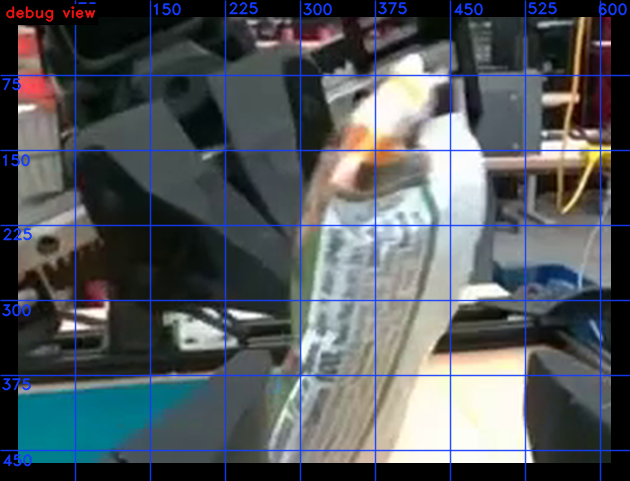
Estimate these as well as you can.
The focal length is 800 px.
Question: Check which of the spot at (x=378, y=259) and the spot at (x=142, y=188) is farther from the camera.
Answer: Farther: the spot at (x=142, y=188)

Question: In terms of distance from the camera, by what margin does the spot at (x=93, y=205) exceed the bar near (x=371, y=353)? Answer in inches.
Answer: Approximately 2.8 inches.

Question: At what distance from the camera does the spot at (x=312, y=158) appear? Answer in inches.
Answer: 8.8 inches or so.

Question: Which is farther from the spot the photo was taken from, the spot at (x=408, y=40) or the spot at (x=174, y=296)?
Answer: Farther: the spot at (x=408, y=40)

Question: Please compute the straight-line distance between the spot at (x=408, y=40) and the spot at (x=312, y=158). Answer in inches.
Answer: They're about 2.4 inches apart.

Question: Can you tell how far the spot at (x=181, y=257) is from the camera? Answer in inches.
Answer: It's 8.4 inches away.

